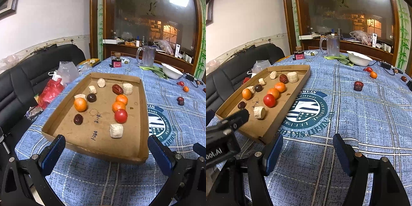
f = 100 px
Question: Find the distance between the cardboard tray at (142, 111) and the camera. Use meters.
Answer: It's about 0.242 m away.

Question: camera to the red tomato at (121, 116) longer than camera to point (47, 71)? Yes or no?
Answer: no

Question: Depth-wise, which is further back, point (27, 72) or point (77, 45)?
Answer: The farther one is point (77, 45).

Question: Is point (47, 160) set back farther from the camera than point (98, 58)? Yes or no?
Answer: no

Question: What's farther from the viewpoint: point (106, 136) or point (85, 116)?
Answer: Point (85, 116), I'd say.

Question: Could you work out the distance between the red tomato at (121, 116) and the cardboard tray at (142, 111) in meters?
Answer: Roughly 0.072 m in a straight line.

